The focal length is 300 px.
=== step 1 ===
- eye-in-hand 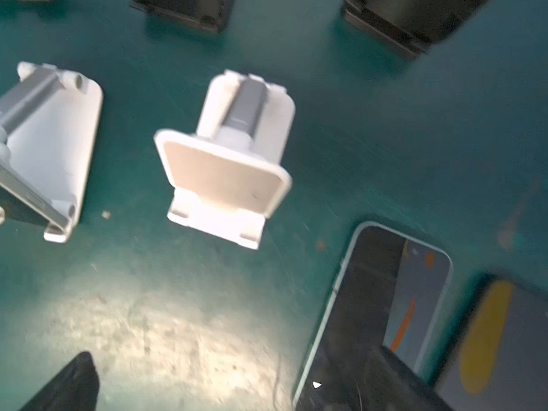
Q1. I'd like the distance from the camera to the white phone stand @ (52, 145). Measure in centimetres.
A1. 20.6

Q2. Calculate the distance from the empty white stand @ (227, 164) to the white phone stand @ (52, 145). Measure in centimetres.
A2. 16.3

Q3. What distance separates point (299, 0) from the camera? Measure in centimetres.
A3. 24.1

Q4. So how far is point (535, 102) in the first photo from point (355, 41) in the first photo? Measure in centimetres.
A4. 13.8

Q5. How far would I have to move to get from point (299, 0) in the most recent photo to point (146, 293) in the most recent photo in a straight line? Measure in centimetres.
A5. 24.2

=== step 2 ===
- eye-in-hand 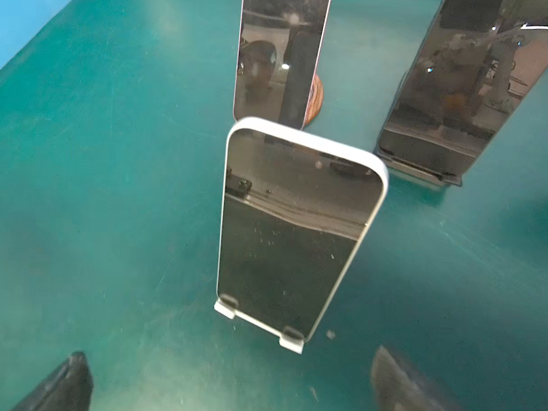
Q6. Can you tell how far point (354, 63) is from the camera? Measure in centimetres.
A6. 37.5

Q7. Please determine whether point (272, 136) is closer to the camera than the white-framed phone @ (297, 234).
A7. yep

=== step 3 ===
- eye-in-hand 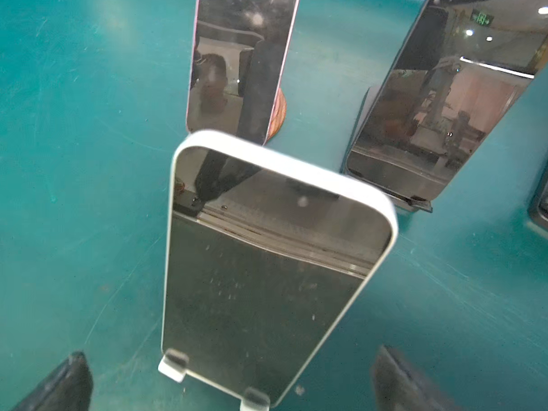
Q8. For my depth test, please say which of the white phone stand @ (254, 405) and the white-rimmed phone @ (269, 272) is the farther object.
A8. white phone stand

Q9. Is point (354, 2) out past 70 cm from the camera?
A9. nope

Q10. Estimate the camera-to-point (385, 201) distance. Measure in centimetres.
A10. 10.7

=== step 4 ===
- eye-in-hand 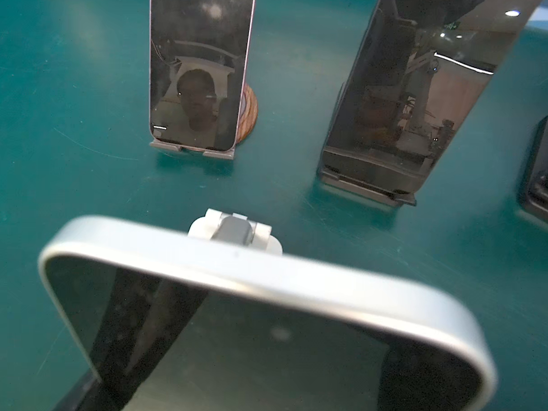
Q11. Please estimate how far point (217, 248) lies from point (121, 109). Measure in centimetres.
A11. 27.5

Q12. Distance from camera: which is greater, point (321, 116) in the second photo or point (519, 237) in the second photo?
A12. point (321, 116) in the second photo

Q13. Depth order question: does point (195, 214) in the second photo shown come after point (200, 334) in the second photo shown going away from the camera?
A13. yep

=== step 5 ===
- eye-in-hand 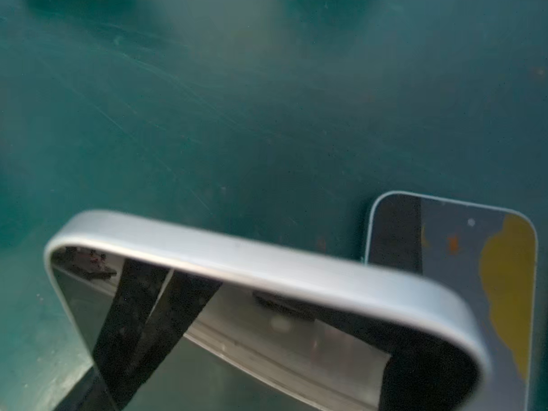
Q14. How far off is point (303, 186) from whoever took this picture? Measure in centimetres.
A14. 15.9

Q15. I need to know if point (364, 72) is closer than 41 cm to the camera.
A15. yep

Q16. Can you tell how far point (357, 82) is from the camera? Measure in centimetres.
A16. 16.9

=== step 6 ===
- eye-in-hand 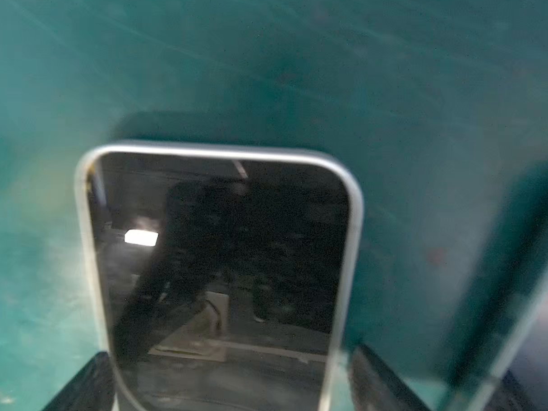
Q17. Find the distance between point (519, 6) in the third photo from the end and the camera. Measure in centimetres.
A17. 17.4

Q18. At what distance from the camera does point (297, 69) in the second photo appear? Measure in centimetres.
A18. 27.3

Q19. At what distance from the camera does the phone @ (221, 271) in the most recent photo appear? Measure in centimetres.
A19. 8.6

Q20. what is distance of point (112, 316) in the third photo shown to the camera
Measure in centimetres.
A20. 19.9

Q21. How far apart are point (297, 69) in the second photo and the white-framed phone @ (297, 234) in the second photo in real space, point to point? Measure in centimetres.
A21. 15.8

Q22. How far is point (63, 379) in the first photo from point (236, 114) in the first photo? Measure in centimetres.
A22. 14.2

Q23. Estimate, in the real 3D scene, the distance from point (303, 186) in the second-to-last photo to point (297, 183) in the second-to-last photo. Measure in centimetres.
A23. 0.4

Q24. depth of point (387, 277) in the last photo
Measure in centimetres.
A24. 9.1

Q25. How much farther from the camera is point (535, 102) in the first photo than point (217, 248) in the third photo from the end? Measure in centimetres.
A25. 21.1

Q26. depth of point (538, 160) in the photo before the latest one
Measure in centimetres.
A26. 17.5

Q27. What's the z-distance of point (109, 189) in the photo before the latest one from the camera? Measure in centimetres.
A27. 14.6

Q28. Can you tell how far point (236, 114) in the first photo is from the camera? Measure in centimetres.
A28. 17.5

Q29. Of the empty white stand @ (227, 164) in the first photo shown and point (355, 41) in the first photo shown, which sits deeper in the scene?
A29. point (355, 41) in the first photo shown

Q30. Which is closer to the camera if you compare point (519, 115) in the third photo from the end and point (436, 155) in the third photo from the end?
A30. point (436, 155) in the third photo from the end

